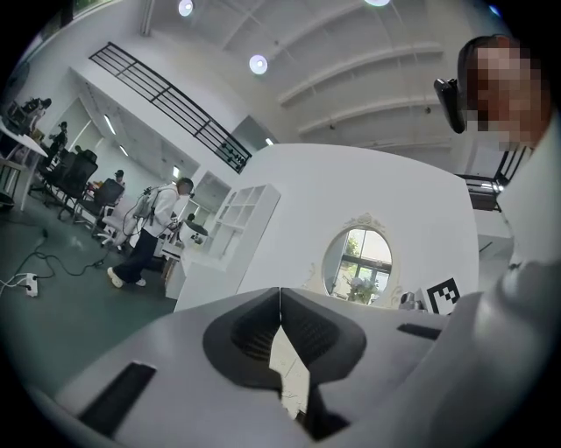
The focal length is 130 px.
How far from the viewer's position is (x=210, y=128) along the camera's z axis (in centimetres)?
273.9

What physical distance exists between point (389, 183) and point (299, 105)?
465.9 cm

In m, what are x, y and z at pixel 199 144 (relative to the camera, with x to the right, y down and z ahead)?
(-1.924, -1.880, 2.559)

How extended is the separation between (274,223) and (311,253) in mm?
609

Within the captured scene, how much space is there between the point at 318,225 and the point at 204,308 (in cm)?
112.7

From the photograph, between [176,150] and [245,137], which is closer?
[176,150]

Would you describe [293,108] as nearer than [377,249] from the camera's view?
No

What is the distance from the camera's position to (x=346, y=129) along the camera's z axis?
144.25 inches

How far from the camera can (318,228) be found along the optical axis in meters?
1.11

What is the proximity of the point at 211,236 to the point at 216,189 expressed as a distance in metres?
2.39

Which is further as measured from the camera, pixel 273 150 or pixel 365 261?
pixel 273 150

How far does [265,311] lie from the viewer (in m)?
0.08

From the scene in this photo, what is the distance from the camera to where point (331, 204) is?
1145 millimetres

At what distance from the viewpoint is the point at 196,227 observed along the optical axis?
2.11 m

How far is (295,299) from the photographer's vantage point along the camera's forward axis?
0.281ft

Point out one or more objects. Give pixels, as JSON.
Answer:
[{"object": "mirror", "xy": [359, 263]}]

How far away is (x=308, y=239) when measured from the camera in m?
1.13

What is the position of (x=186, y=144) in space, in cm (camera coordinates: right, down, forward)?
(-214.7, -180.7, 235.7)
